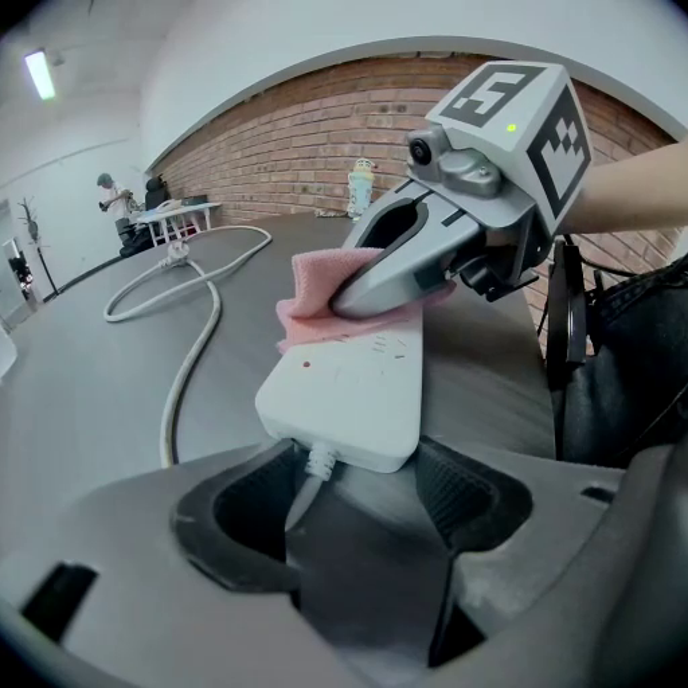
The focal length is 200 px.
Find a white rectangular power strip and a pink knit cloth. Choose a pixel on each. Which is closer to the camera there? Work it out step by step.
White rectangular power strip: at (347, 395), depth ~ 10.2 cm
Pink knit cloth: at (305, 316), depth ~ 13.4 cm
Comparison: 10.2 < 13.4
Closer: white rectangular power strip
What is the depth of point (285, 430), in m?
0.099
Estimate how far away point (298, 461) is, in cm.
11.2
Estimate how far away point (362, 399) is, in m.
0.101
